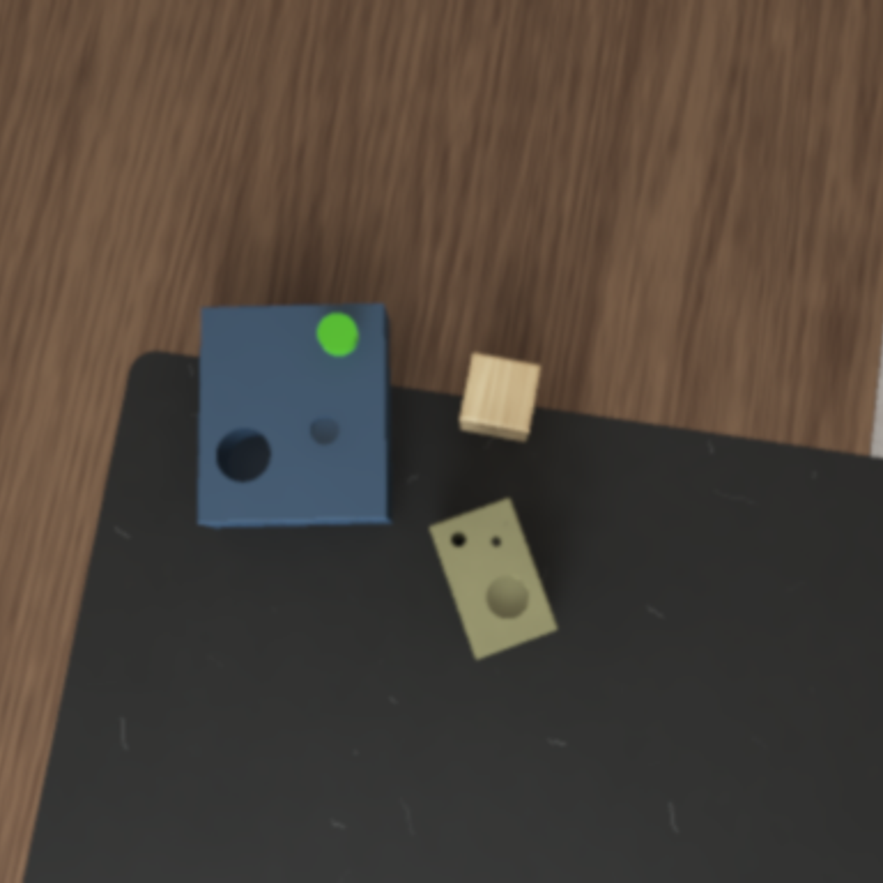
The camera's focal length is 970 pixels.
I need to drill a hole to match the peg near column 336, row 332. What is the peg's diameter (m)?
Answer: 0.019
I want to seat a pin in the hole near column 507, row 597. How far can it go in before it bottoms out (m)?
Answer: 0.004
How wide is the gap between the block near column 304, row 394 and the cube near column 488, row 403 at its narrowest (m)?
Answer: 0.036
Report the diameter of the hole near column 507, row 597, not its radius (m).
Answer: 0.019
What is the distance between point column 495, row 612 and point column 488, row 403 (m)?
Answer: 0.101
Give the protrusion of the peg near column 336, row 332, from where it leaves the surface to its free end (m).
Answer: 0.009
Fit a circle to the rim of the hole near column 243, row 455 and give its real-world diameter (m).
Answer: 0.026
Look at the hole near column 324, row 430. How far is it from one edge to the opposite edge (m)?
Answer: 0.014
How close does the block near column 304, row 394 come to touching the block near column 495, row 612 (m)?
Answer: 0.022
